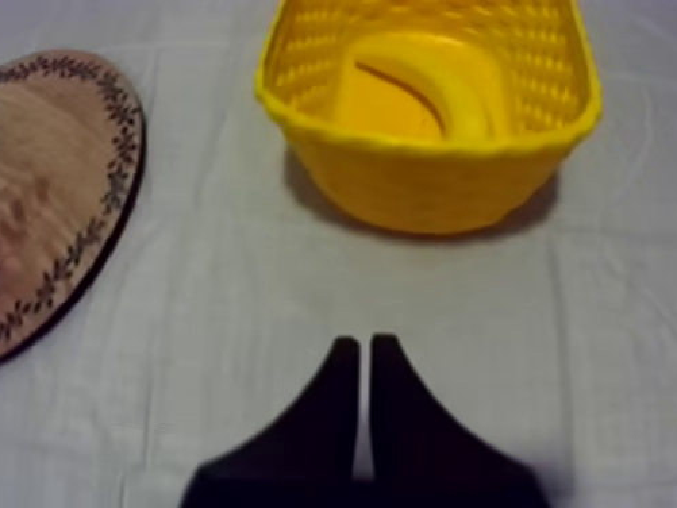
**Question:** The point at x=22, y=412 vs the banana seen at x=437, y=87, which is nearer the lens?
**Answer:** point at x=22, y=412

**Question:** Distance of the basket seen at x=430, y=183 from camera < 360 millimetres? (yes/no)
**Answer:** yes

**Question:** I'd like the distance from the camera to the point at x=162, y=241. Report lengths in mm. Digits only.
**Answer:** 324

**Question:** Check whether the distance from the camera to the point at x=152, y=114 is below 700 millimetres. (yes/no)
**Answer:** yes

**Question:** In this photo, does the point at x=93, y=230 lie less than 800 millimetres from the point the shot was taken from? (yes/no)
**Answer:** yes

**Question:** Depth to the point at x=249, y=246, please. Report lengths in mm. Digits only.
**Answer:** 320

